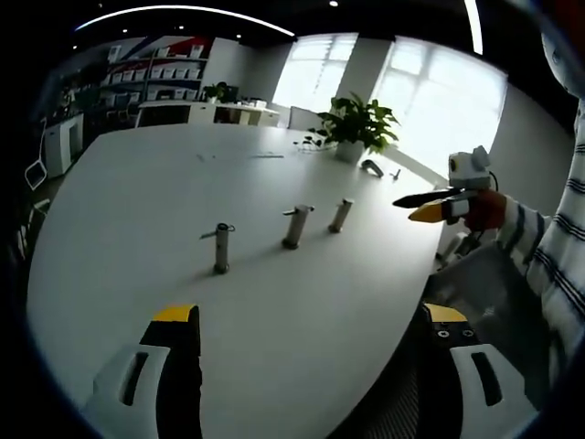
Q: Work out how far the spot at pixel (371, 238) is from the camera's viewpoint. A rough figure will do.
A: It's roughly 38 cm from the lens.
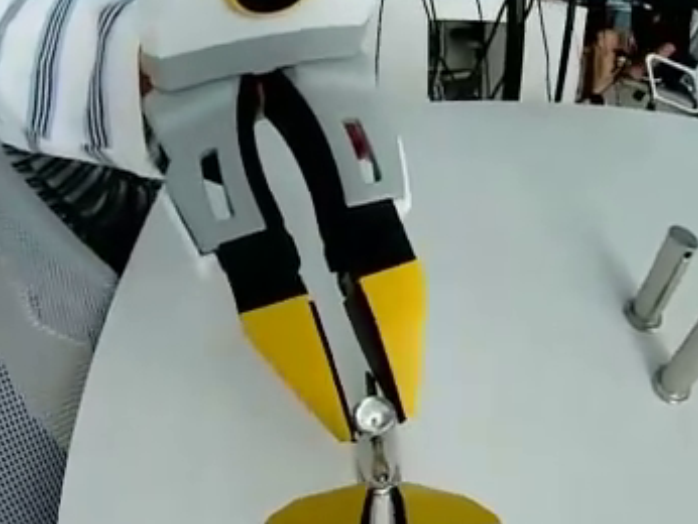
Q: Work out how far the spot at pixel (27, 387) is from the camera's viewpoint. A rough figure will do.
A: It's roughly 19 cm from the lens.
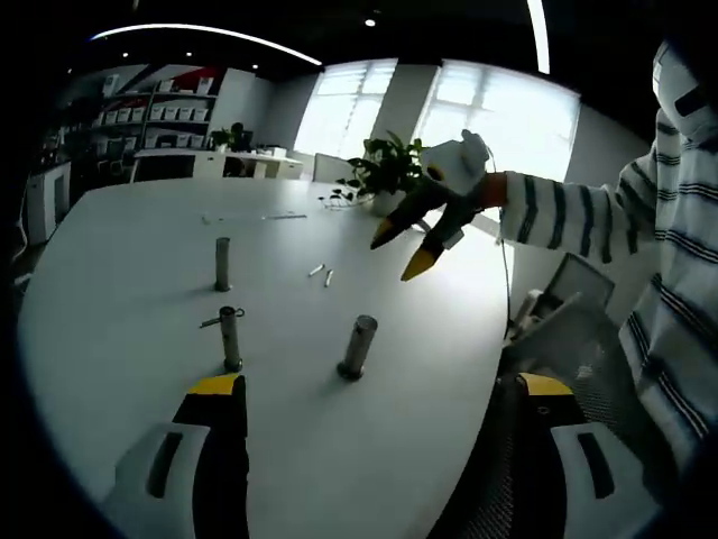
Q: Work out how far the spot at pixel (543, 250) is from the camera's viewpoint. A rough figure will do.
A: It's roughly 193 cm from the lens.
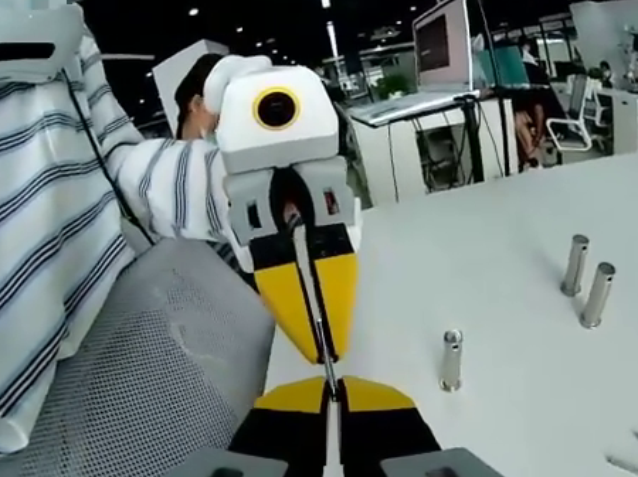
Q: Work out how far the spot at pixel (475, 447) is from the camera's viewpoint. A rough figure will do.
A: It's roughly 15 cm from the lens.
